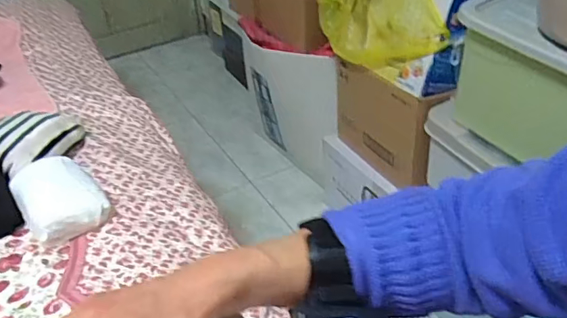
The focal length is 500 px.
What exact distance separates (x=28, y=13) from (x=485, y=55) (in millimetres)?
1225

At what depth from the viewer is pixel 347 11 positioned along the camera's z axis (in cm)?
114.4

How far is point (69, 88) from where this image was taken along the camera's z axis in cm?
102.4

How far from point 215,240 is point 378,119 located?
1.841ft

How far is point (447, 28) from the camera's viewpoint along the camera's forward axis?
937 millimetres

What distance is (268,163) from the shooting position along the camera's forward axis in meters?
1.636

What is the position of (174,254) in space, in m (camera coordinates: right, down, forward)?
(-0.141, 0.125, 0.657)

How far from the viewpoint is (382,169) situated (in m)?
1.149

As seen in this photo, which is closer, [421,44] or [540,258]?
[540,258]

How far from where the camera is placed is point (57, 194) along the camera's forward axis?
0.659m

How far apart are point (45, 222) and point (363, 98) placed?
0.744 metres

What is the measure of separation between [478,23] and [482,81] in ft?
0.305

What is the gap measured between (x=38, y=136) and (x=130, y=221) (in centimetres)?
21.3

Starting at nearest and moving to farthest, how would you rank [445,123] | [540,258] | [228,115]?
[540,258], [445,123], [228,115]

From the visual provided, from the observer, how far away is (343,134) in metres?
1.243

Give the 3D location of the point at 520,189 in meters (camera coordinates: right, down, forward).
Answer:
(0.155, 0.020, 0.329)

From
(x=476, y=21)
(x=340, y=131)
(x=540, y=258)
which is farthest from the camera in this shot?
(x=340, y=131)

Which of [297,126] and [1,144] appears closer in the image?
[1,144]

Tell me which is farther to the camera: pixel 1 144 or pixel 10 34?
pixel 10 34

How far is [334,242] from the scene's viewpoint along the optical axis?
36.2cm

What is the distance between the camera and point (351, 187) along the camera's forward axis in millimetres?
1298

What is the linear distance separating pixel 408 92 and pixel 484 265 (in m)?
0.714

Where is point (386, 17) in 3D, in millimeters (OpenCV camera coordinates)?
(217, -298, 1055)
